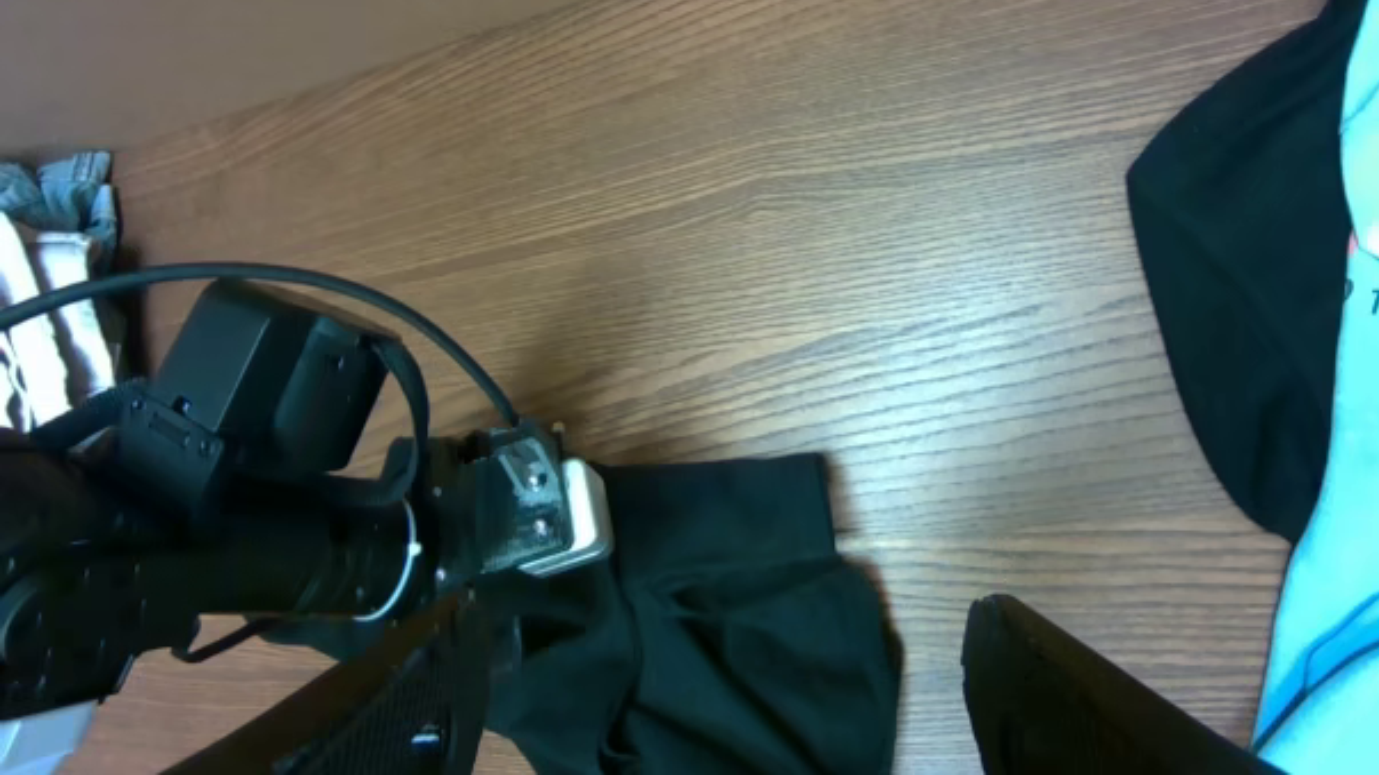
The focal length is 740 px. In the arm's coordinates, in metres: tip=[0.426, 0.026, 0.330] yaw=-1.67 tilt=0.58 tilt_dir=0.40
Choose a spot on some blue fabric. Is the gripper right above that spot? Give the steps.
Blue fabric: pixel (1364, 675)
Spot straight below the gripper: (908, 465)
Error right in the image ≈ 0.200 m
Error up in the image ≈ -0.088 m
Image right, in the arm's axes = (cos(yaw), sin(yaw)) = (cos(-1.67), sin(-1.67)) = (-0.099, -0.995)
Image up, in the arm's axes = (-sin(yaw), cos(yaw)) = (0.995, -0.099)
Move = error right * image right + error up * image up = 0.200 * (-0.099, -0.995) + (-0.088) * (0.995, -0.099) = (-0.107, -0.190) m
New position = tip + move = (0.426, 0.026) + (-0.107, -0.190) = (0.319, -0.164) m
Length of the move = sqrt((-0.107)^2 + (-0.190)^2) = 0.218 m
Lined up (within 0.02 m)? 0.218 >= 0.02, so no
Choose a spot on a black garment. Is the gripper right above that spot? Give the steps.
Black garment: pixel (1238, 202)
Spot straight below the gripper: (908, 465)
Error right in the image ≈ 0.161 m
Error up in the image ≈ 0.135 m
Image right, in the arm's axes = (cos(yaw), sin(yaw)) = (cos(-1.67), sin(-1.67)) = (-0.099, -0.995)
Image up, in the arm's axes = (-sin(yaw), cos(yaw)) = (0.995, -0.099)
Move = error right * image right + error up * image up = 0.161 * (-0.099, -0.995) + 0.135 * (0.995, -0.099) = (0.118, -0.174) m
New position = tip + move = (0.426, 0.026) + (0.118, -0.174) = (0.544, -0.148) m
Length of the move = sqrt(0.118^2 + (-0.174)^2) = 0.210 m
Lined up (within 0.02 m)? 0.210 >= 0.02, so no
